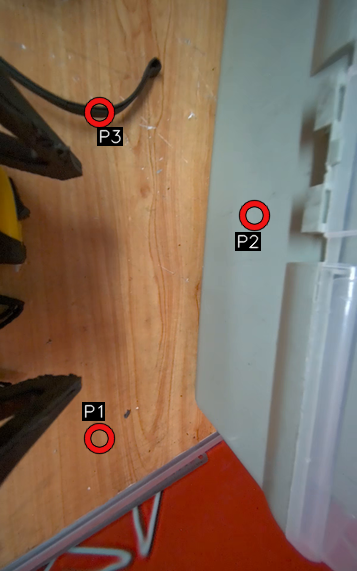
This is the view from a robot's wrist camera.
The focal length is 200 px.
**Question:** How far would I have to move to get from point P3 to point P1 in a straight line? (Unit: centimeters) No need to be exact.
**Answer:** 24 cm

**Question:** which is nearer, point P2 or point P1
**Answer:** point P2

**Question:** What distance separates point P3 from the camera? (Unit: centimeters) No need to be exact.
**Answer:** 13 cm

